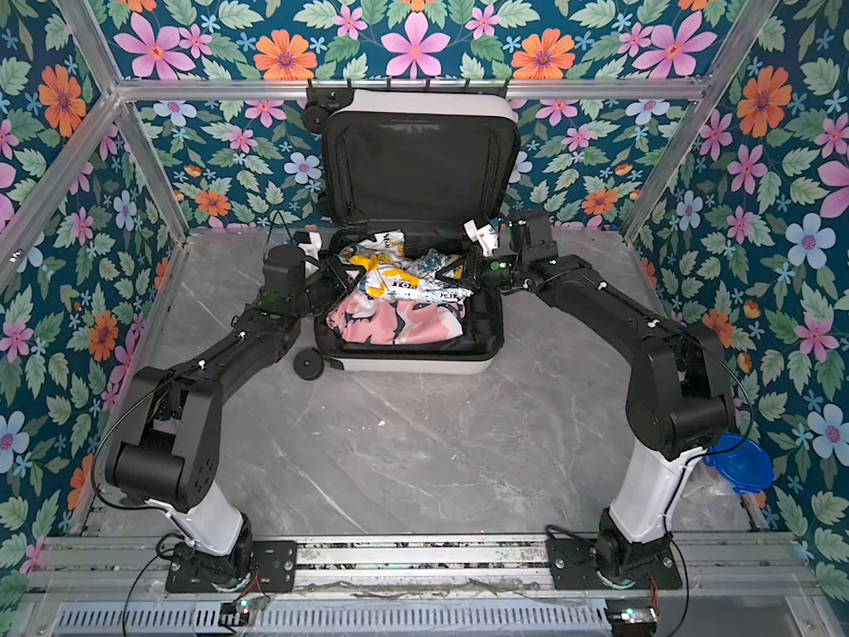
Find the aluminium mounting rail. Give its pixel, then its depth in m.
(63, 571), 0.763 m
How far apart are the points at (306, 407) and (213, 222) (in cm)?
59.1
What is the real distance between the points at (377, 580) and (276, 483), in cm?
23.3
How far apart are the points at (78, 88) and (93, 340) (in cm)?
47.3
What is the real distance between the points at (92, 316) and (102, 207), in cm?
21.8
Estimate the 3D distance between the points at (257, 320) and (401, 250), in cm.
47.7
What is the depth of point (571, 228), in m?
1.258
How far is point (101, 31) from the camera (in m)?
0.871
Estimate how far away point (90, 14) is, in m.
0.844
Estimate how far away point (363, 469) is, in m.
0.853
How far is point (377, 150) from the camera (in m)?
0.909
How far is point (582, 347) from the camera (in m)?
1.012
